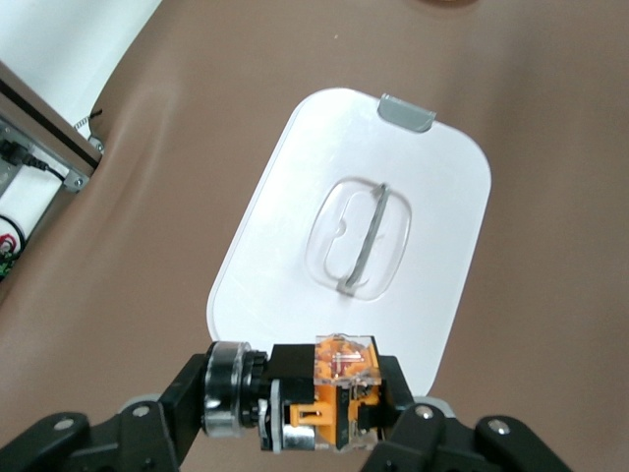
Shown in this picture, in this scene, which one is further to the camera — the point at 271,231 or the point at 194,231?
the point at 194,231

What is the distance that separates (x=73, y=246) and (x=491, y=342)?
60.1 cm

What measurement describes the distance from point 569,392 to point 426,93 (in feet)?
1.609

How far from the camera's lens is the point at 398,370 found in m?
0.142

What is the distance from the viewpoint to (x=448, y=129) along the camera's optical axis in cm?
43.1

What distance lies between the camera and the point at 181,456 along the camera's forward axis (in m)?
0.120

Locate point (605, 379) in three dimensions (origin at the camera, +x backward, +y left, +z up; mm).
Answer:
(-531, -405, -195)

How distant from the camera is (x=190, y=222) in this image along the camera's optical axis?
54.4 cm

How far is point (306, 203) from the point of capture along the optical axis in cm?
40.0

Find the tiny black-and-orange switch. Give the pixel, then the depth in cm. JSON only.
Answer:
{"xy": [339, 394], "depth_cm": 12.8}

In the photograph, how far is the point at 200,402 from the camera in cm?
13.8

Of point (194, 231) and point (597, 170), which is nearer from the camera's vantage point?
point (194, 231)

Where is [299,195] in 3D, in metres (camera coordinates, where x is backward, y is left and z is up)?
(-0.402, 0.019, 0.047)

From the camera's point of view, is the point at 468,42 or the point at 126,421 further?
the point at 468,42

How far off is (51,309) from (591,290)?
764mm

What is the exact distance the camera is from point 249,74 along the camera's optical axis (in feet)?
1.979

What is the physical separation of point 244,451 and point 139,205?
365mm

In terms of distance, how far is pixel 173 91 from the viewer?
1.929 feet
